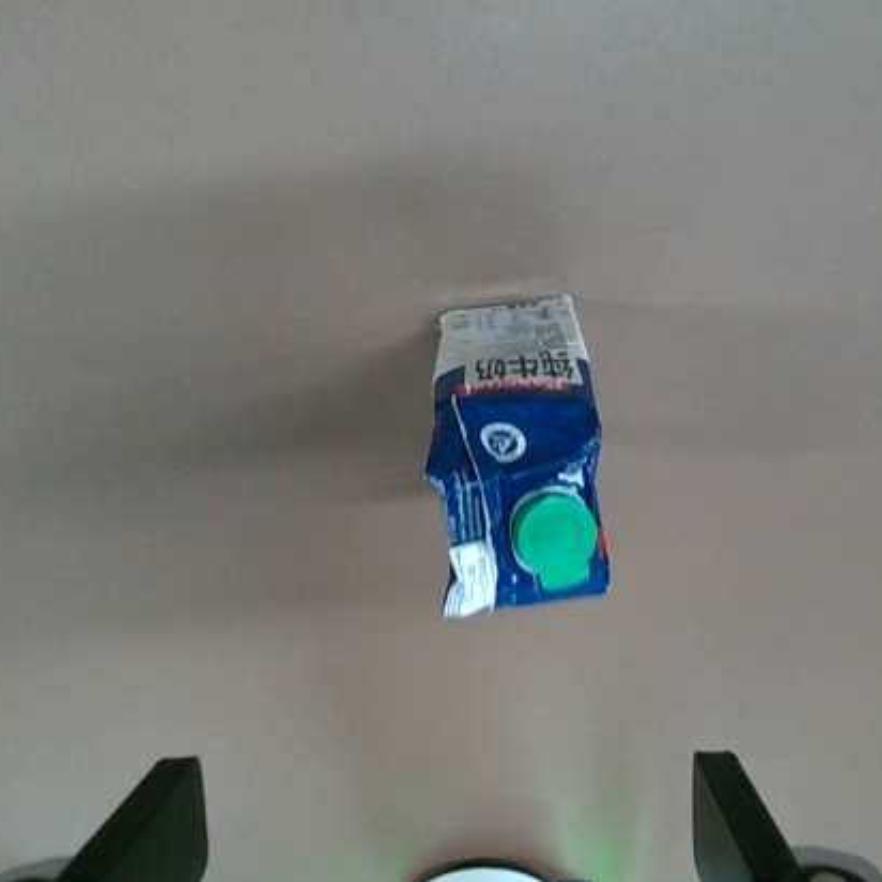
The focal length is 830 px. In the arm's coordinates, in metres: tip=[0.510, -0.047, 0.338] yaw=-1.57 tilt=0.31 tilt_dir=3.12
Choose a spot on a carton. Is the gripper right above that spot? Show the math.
Carton: pixel (523, 484)
Spot straight below the gripper: (472, 448)
Gap right in the picture ≈ 0.018 m
Gap up in the picture ≈ -0.012 m
Picture right, in the arm's axes = (cos(yaw), sin(yaw)) = (cos(-1.57), sin(-1.57)) = (0.001, -1.000)
Picture up, in the arm's axes = (-sin(yaw), cos(yaw)) = (1.000, 0.001)
Move = gap right × picture right + gap up × picture up = 0.018 × (0.001, -1.000) + (-0.012) × (1.000, 0.001) = (-0.012, -0.018) m
New position = tip + move = (0.510, -0.047) + (-0.012, -0.018) = (0.498, -0.065) m
Distance to move = √((-0.012)² + (-0.018)²) = 0.022 m
Lined up (within 0.02 m)? 0.022 ≥ 0.02, so no
